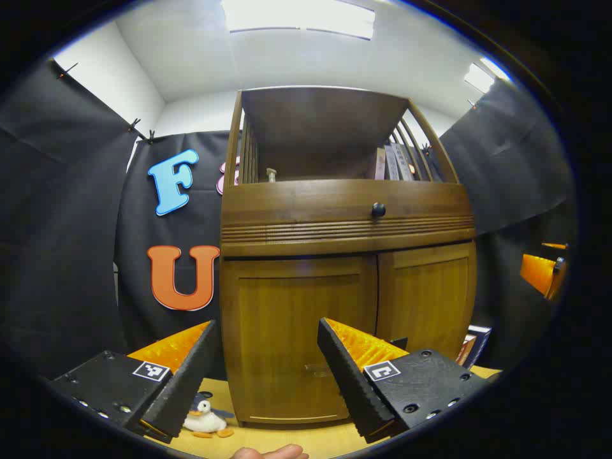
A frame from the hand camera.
Q1. Find the real distance, not the image one, between the dark knob at pixel (378, 209) and the brown wooden shoe cabinet at pixel (345, 217). Report lengths in cm. Tell me briefly.
A1. Estimated: 5.6cm.

Q2. Find the real distance, not the image one, between the surface at (289, 79) and the surface at (143, 225). Report lengths in cm. Tell me briefly.
A2. Estimated: 156.5cm.

Q3. Find the real distance, not the image one, between the surface at (295, 370) and the surface at (230, 182). Report lengths in cm. Tell me briefly.
A3. Estimated: 39.6cm.

Q4. Find the real distance, not the image one, between the surface at (412, 162) and the surface at (322, 299). Report lengths in cm. Tell me briefly.
A4. Estimated: 55.0cm.

Q5. Taking the dark knob at pixel (378, 209) as the closer one, how much farther is the surface at (412, 162) (cm)? Tell me briefly.
A5. By about 24.7cm.

Q6. Which of the surface at (295, 370) and the surface at (289, 79) is at the greater distance from the camera? Tell me briefly.
A6. Farther: the surface at (289, 79)

Q7. I'd like the distance from the camera to the brown wooden shoe cabinet at pixel (345, 217). Report lengths in cm. Tell me briefly.
A7. Close to 31.3cm.

Q8. Which one is deeper in the image, the surface at (322, 299) or the surface at (360, 131)? Answer in a sentence.
A8. The surface at (360, 131) is the more distant one.

